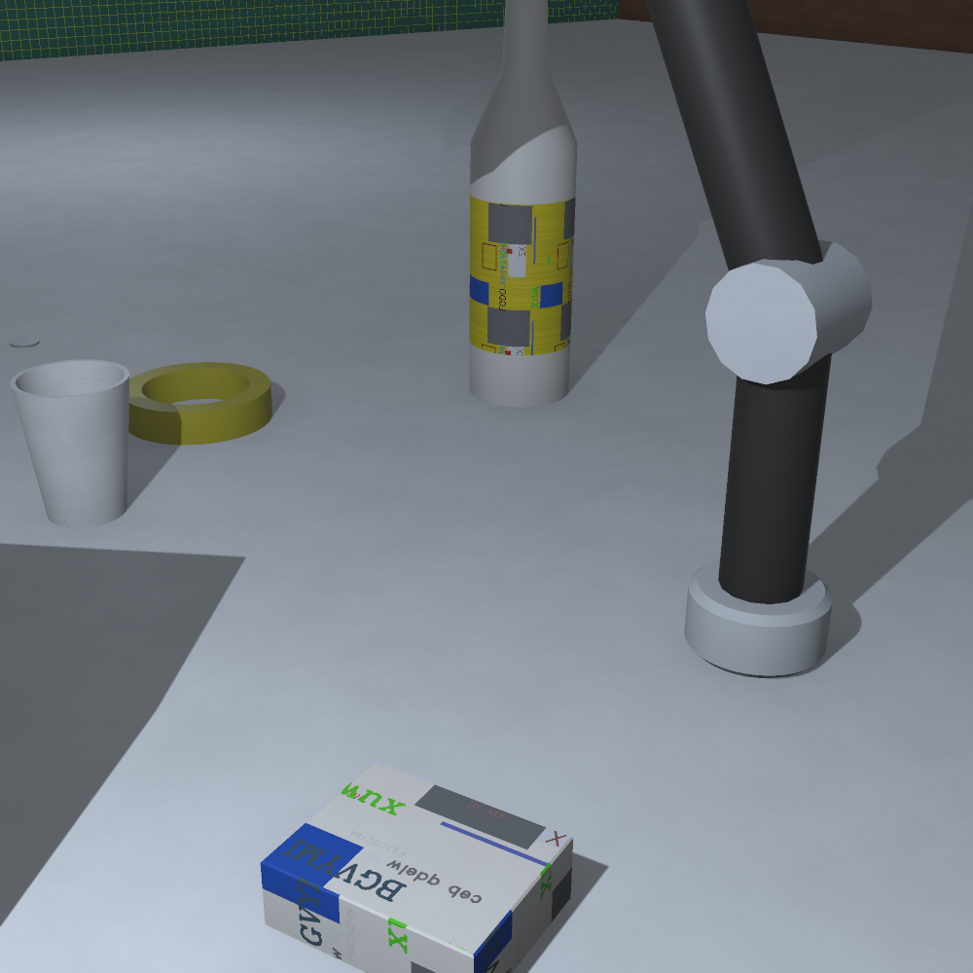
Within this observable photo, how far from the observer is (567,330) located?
970 millimetres

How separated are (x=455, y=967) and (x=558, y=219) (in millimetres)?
603

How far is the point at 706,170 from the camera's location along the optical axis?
575mm

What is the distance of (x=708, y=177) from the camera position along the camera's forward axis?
57.5 centimetres

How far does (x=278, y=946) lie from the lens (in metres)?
0.471

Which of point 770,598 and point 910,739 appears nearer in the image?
point 910,739

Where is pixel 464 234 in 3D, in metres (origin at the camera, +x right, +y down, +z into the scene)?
(-0.024, -0.281, 1.464)

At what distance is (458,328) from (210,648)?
21.62 inches

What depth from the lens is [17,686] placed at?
0.624 m

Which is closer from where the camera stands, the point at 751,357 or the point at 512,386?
the point at 751,357

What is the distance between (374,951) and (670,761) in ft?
0.574

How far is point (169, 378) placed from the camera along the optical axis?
964 mm

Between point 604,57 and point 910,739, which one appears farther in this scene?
point 604,57

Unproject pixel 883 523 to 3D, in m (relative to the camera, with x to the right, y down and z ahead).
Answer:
(0.241, 0.023, 0.794)

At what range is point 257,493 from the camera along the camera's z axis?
32.54 inches

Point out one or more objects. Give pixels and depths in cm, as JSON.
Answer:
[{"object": "coin", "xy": [24, 342], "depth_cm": 109.3}]

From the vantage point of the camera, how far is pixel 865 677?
2.089 feet

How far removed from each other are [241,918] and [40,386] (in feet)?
1.356
